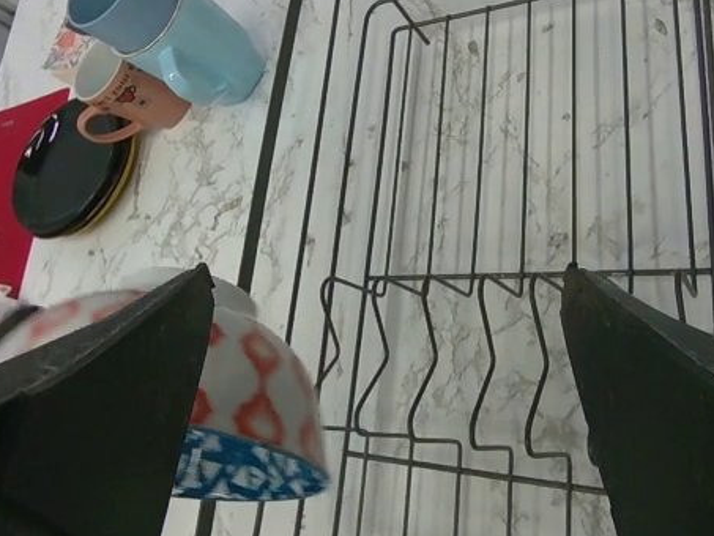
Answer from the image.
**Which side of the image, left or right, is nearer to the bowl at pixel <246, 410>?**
left

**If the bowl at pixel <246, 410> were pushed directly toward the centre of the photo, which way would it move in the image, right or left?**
right

